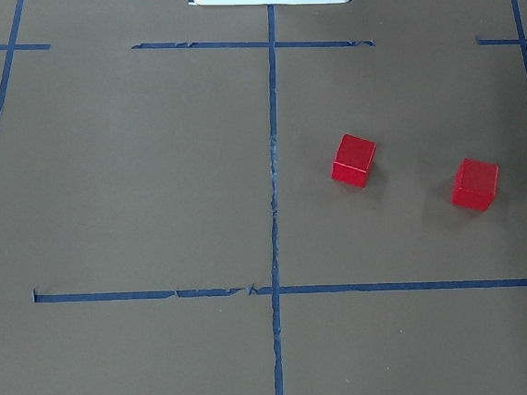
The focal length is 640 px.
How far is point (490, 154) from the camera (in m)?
0.932
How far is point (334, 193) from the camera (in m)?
0.894
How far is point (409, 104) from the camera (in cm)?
96.4
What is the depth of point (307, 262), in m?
0.852
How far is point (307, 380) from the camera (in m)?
0.787
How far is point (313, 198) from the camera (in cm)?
88.9
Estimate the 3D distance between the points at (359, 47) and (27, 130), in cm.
51.1
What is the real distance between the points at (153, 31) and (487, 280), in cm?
63.0
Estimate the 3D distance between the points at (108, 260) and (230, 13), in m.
0.441
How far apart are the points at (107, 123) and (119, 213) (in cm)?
14.5
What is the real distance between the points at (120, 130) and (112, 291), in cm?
24.4
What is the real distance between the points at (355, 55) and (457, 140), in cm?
21.0
